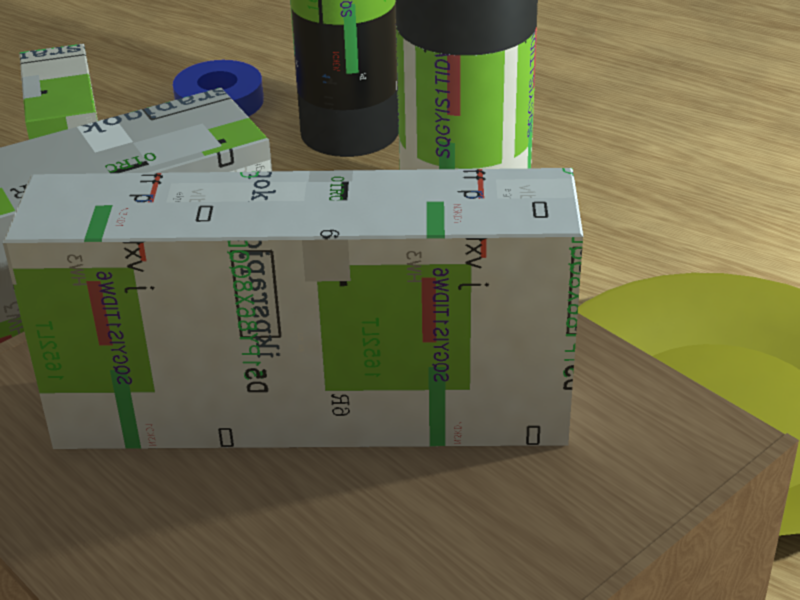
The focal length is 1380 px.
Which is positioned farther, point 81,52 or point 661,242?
point 661,242

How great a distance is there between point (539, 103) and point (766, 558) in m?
0.619

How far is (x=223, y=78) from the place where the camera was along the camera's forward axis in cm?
110.5

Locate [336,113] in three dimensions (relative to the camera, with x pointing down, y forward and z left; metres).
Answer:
(-0.137, 1.008, 0.046)

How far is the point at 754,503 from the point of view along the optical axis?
488mm

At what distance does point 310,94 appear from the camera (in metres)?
1.009

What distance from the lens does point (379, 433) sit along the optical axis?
1.604 feet

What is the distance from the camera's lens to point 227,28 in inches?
47.34

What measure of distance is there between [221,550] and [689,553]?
0.517 ft

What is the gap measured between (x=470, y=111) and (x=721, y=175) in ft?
0.798

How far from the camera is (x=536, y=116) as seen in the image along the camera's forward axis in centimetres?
107.1

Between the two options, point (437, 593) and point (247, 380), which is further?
point (247, 380)

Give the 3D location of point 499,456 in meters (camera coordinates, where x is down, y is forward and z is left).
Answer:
(0.056, 0.489, -0.035)

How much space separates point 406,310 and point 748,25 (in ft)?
2.702

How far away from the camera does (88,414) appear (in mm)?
485

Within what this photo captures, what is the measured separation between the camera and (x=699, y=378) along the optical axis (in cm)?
81.8

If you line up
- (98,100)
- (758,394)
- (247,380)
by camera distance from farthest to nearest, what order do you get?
(98,100) > (758,394) > (247,380)
